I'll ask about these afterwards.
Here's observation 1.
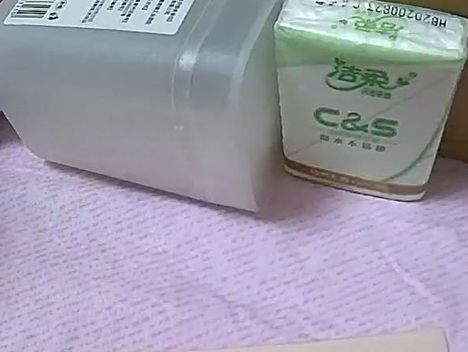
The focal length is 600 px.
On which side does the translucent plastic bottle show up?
Left.

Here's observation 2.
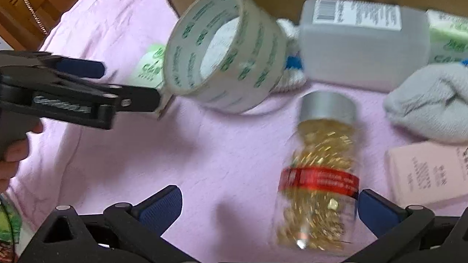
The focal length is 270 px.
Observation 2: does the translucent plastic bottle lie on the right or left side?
Right.

